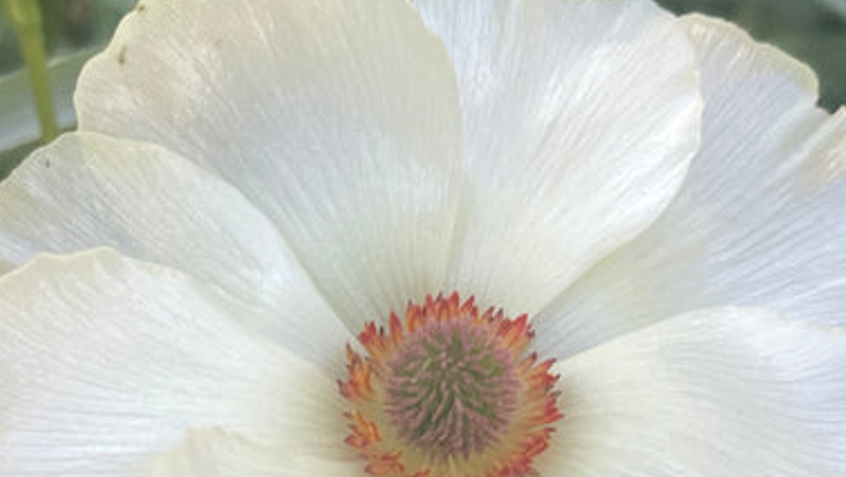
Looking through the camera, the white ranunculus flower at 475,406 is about 170mm away.
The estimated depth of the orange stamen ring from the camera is 169mm.
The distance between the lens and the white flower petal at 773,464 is 159mm.
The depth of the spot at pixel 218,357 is 162mm.
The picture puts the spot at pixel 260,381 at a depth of 165mm.
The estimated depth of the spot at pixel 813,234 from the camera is 165mm.
